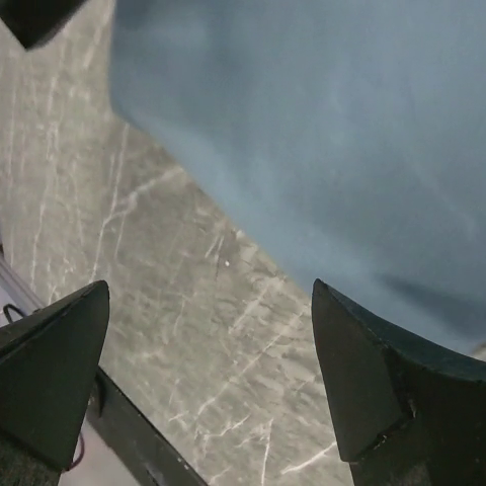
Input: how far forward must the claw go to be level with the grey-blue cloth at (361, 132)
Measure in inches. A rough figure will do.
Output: approx. 4 inches
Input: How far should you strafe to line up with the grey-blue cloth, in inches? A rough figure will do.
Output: 3 inches to the right
